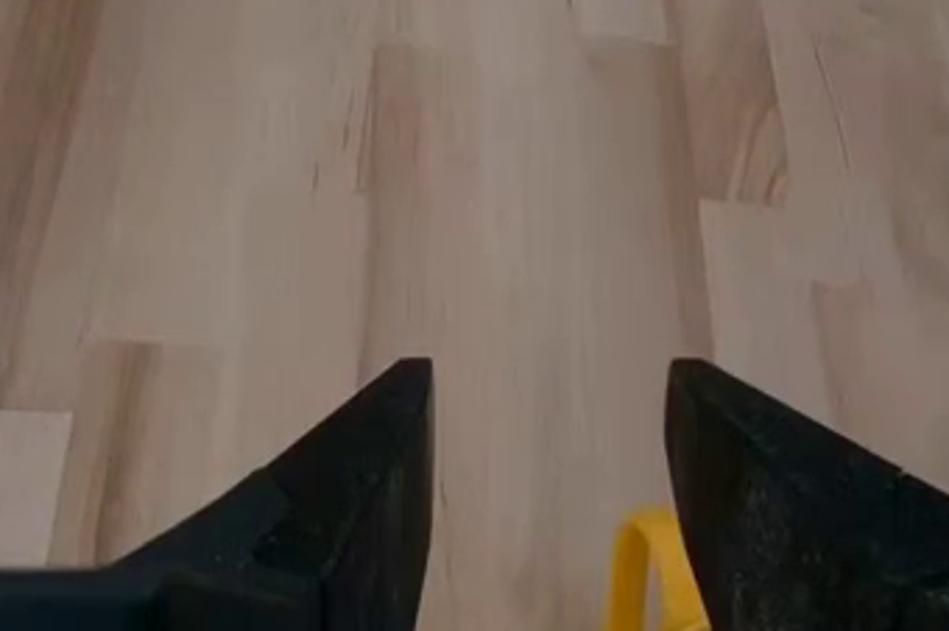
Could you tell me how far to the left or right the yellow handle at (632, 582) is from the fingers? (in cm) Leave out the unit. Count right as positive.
3.2
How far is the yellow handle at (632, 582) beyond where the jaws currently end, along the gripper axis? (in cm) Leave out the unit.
11.7
